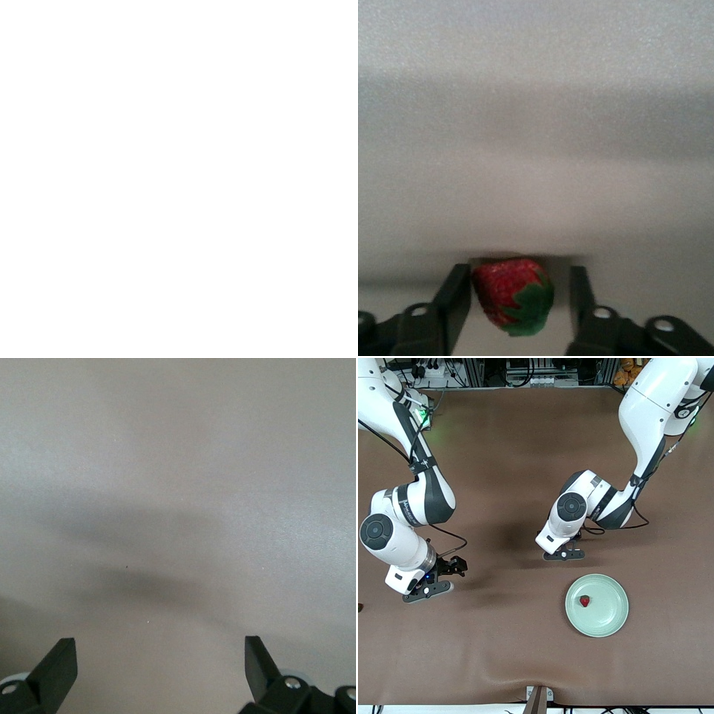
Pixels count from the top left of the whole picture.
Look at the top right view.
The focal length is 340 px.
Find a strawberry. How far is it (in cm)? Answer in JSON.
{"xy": [513, 295], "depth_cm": 13.4}
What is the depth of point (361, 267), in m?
0.156
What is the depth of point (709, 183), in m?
0.152
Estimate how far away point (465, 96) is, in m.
0.138
